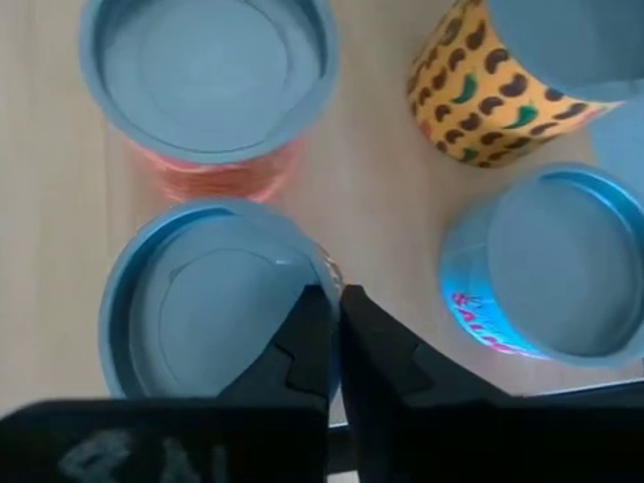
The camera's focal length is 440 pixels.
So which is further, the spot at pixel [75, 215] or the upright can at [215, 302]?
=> Looks like the spot at pixel [75, 215].
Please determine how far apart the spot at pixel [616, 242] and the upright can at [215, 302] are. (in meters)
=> Around 0.132 m, point to point.
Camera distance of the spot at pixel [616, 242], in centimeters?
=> Somewhere near 15.1 cm.
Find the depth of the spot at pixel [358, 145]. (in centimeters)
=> Estimated at 17.0 cm.
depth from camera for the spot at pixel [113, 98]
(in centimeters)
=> Around 10.3 cm.
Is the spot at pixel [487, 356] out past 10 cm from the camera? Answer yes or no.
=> yes
